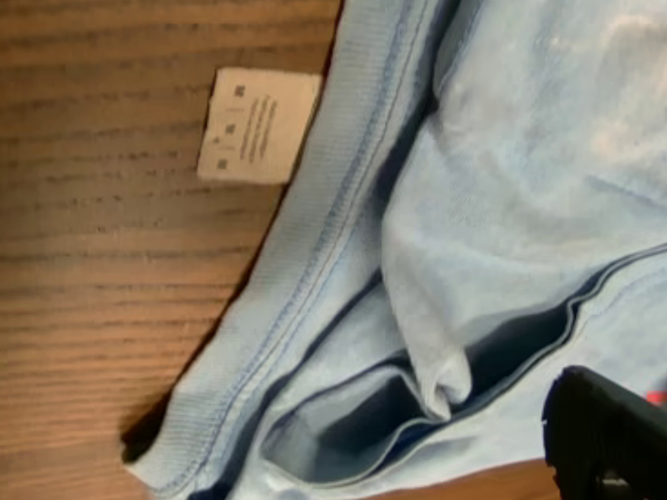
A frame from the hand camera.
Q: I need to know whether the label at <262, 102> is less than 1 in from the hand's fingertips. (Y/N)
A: N
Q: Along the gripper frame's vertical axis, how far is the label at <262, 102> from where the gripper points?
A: up by 1.2 in
